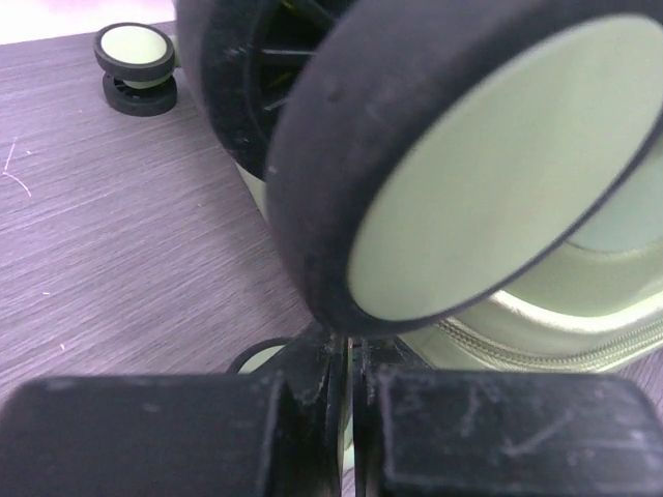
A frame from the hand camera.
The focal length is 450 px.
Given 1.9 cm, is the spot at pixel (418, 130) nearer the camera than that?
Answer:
Nope
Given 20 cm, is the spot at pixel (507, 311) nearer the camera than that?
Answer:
Yep
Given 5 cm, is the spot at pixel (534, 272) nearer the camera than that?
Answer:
Nope
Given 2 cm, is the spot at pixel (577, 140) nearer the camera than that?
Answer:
Nope
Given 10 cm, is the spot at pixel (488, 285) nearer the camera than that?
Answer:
Yep
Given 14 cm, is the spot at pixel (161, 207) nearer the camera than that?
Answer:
Nope
